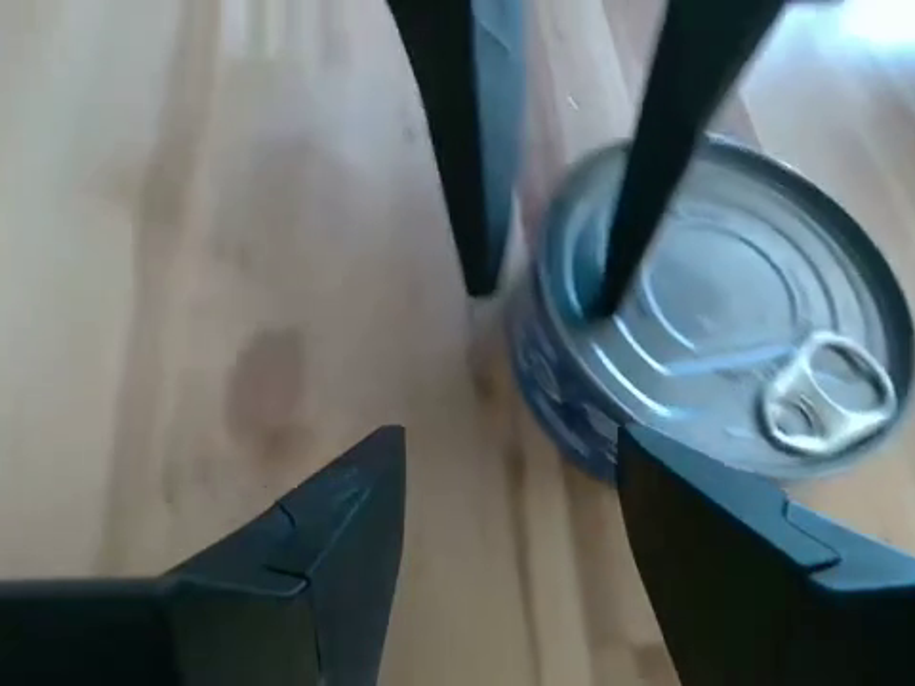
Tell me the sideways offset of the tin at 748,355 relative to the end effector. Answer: Right: 4.8 cm.
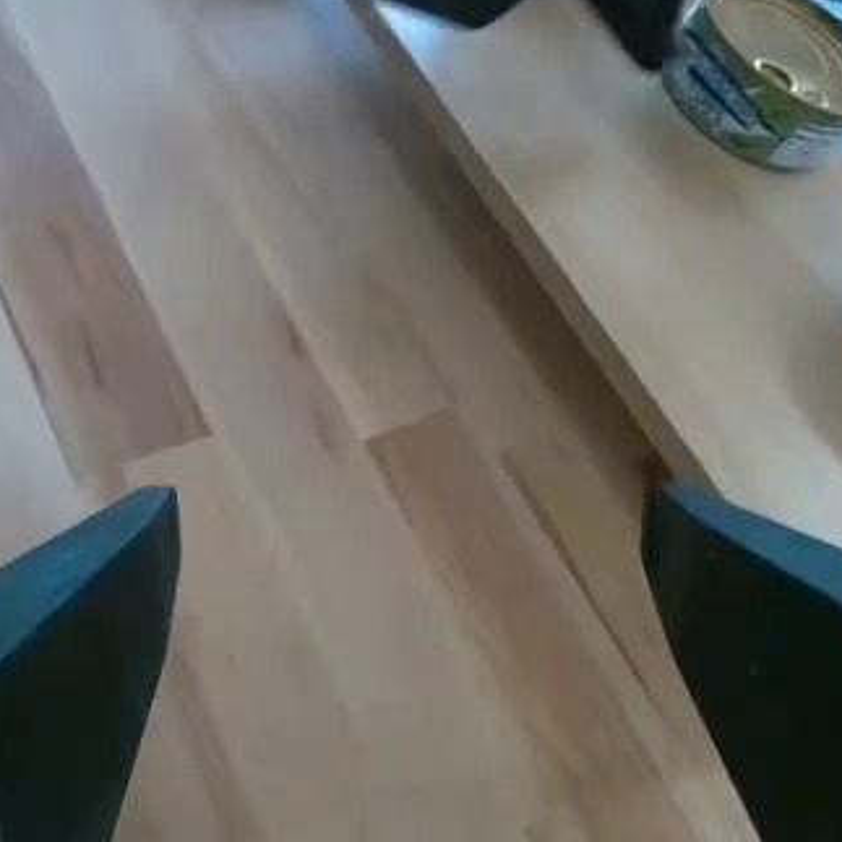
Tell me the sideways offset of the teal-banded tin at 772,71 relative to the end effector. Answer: Right: 15.7 cm.
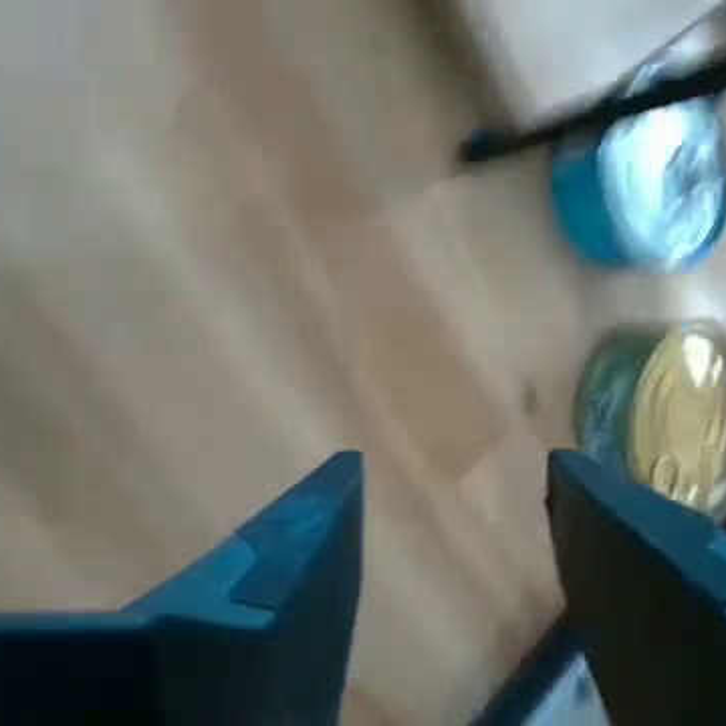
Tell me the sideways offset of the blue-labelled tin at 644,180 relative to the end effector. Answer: Right: 9.0 cm.
